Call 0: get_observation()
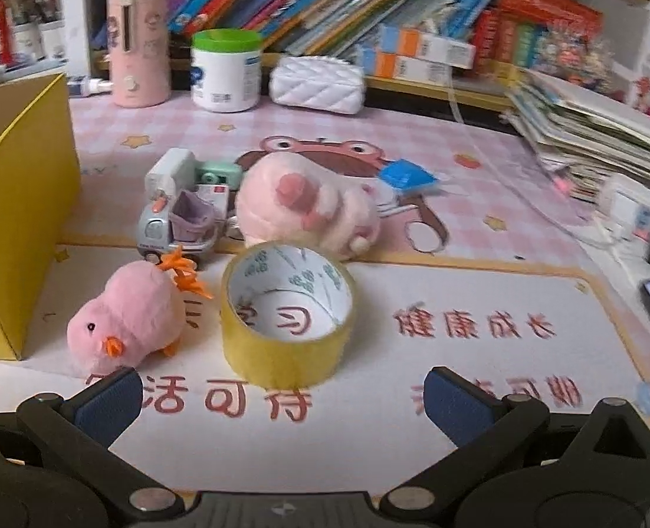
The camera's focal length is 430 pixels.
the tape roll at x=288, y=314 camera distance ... 296 millimetres
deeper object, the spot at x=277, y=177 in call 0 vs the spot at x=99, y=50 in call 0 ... the spot at x=99, y=50 in call 0
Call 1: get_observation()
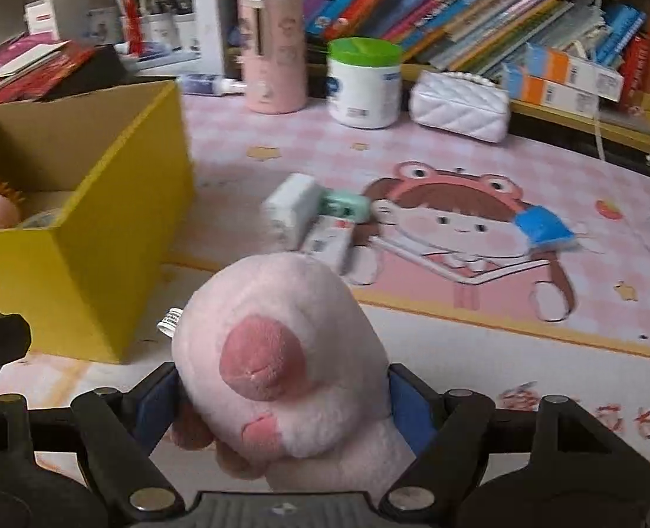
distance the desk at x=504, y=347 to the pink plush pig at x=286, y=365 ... 239 millimetres
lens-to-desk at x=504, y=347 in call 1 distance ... 292 millimetres
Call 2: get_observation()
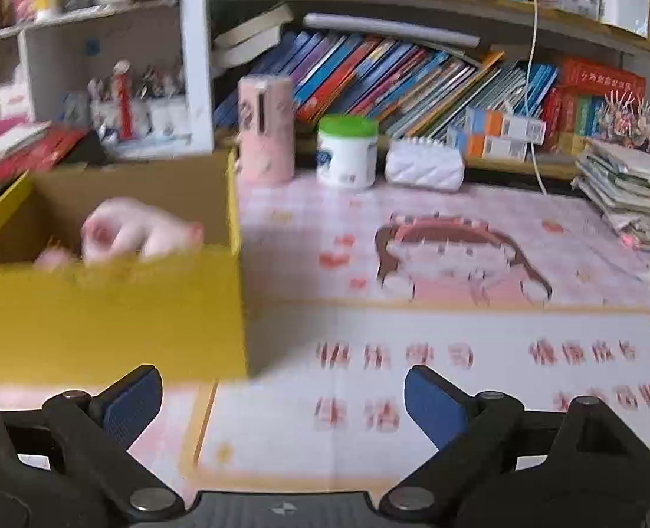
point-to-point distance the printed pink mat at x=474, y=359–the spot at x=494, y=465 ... 314 millimetres
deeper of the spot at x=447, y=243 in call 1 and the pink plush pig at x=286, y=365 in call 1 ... the spot at x=447, y=243 in call 1
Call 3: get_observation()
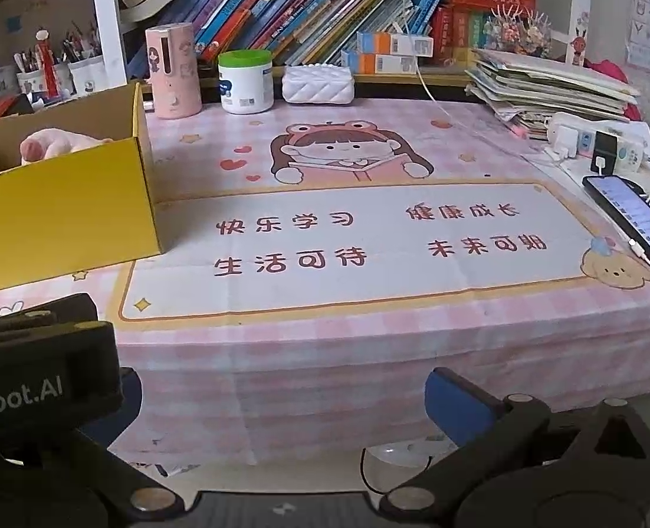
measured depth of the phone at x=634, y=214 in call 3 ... 442 millimetres
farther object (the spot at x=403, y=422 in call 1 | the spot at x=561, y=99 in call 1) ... the spot at x=561, y=99 in call 1
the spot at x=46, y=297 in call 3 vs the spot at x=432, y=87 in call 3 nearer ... the spot at x=46, y=297 in call 3
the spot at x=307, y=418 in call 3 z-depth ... 361 millimetres
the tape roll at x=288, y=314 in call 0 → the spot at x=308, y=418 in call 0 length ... 80 millimetres
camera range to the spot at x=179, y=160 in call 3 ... 556 millimetres
